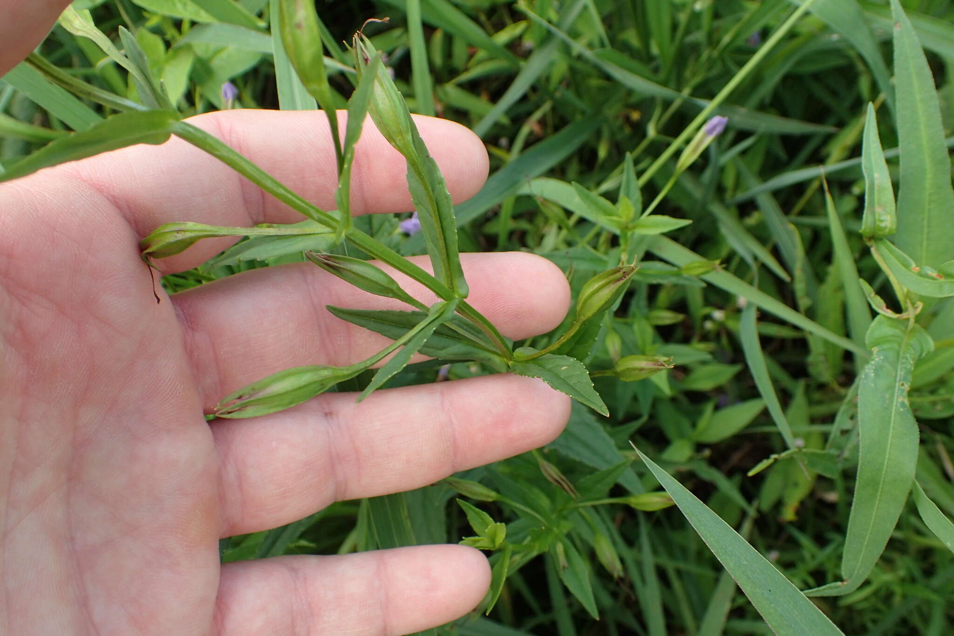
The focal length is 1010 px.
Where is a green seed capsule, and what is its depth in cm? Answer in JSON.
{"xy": [282, 391], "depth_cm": 19.3}
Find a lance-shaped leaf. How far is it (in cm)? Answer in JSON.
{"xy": [881, 447], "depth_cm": 22.2}
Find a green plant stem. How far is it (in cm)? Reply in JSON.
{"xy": [330, 224], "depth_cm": 18.5}
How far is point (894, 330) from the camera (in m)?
0.230
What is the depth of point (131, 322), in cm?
21.5
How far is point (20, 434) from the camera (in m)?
0.206
